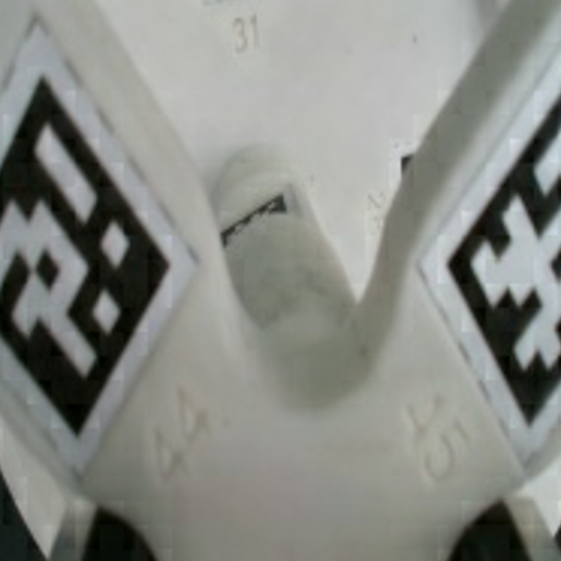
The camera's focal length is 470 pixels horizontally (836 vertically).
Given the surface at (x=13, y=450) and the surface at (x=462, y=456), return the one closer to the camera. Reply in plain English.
It looks like the surface at (x=462, y=456) is nearer.
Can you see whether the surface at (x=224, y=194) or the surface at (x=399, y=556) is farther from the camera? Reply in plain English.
The surface at (x=224, y=194) is deeper.
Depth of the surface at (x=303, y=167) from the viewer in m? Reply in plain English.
Depth: 0.173 m.
